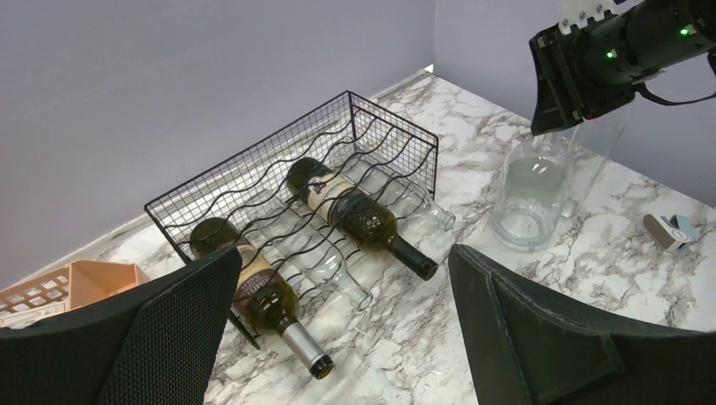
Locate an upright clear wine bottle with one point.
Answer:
[530, 190]

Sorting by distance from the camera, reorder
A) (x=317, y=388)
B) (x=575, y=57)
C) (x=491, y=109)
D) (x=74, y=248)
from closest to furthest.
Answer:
(x=575, y=57)
(x=317, y=388)
(x=74, y=248)
(x=491, y=109)

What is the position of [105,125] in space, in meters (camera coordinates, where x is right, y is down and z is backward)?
(-0.387, -0.124, -0.549)

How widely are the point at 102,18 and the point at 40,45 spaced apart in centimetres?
8.0

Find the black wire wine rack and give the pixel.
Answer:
(279, 190)

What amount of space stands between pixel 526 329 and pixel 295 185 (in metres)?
0.553

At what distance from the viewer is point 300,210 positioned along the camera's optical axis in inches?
25.80

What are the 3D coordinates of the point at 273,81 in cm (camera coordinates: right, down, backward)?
(-16.8, -23.9, -69.5)

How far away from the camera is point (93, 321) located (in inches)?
2.90

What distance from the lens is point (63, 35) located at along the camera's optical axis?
1.520 feet

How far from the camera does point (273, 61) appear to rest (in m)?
0.671

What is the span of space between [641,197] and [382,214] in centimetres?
45.6

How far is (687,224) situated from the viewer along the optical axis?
55.1 centimetres

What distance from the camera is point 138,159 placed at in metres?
0.610

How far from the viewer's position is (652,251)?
1.801 feet

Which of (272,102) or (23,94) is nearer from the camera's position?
(23,94)

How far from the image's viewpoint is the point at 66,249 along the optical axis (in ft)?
2.008

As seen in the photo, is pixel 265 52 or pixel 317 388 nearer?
pixel 317 388

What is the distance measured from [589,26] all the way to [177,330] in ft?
1.363
